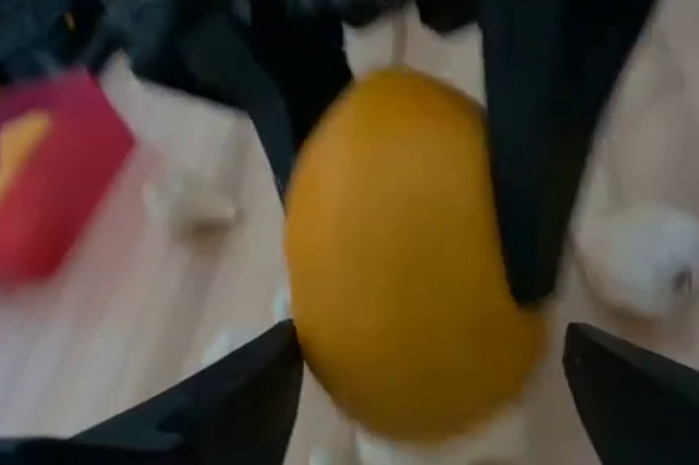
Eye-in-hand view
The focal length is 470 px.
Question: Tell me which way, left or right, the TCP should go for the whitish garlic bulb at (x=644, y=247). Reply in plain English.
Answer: The lateral correction needed for the whitish garlic bulb at (x=644, y=247) is to the right.

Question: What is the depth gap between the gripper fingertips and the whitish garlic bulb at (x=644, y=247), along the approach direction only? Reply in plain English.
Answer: To be level with the whitish garlic bulb at (x=644, y=247), the gripper must still advance 81 mm.

